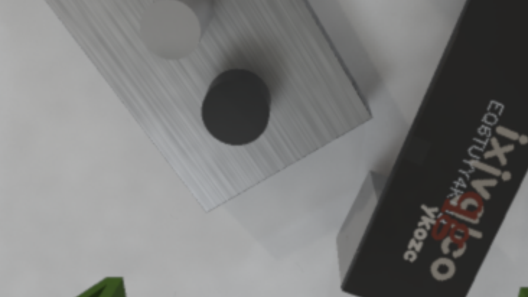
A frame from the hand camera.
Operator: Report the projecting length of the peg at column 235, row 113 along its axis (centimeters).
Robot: 1.5 centimetres
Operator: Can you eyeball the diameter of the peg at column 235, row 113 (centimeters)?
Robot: 2.4 centimetres
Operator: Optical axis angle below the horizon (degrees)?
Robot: 69 degrees
